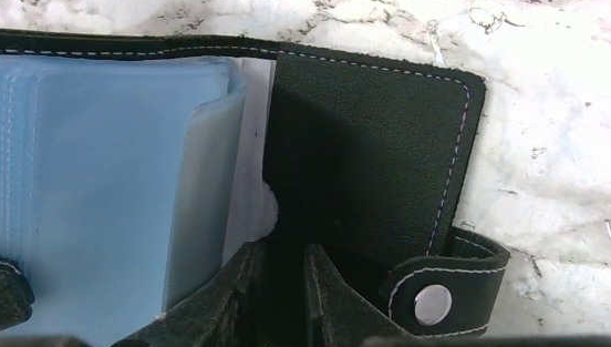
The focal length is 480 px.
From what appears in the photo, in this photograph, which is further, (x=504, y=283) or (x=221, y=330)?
(x=504, y=283)

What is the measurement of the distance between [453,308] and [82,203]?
9.3 centimetres

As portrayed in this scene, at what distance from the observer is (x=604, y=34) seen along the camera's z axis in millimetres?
115

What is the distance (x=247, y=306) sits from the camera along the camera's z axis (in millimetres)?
103

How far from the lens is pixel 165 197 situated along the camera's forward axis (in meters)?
0.115

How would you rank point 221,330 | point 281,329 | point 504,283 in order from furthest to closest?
1. point 281,329
2. point 504,283
3. point 221,330

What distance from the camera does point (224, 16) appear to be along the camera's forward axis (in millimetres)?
157

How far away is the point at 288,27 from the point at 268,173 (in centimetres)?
4.5

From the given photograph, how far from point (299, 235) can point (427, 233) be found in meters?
0.038

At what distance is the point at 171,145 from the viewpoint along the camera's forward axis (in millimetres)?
113

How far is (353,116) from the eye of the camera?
0.137 metres

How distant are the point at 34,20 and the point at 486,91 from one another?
0.174 meters

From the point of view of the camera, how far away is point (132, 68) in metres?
0.107

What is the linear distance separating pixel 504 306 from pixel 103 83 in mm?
117

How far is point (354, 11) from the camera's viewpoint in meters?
0.140

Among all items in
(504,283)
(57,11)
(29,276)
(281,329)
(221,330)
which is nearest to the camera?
(221,330)

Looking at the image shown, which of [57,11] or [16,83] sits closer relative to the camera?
[16,83]

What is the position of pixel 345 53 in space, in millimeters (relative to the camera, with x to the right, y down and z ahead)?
(12, -35, 141)

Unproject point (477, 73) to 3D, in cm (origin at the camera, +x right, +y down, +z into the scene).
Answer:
(4.5, -2.6, 12.8)

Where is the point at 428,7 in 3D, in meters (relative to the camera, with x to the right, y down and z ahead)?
(0.033, -0.045, 0.131)

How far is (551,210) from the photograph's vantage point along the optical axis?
12.4 cm

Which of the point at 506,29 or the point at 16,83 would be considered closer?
the point at 16,83

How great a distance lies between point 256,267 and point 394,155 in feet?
0.160
